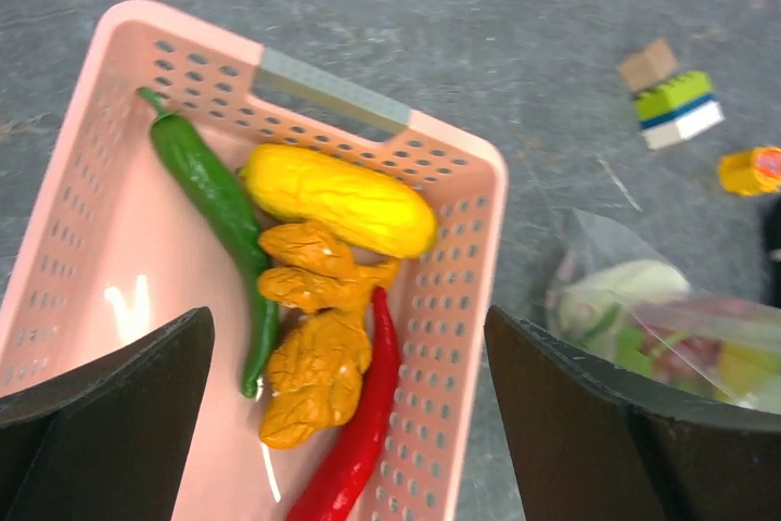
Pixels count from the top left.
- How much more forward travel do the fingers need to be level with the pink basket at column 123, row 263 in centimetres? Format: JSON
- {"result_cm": 8}
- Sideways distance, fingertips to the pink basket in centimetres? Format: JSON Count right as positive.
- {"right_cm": -13}
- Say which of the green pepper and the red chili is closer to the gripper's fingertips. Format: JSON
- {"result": "green pepper"}
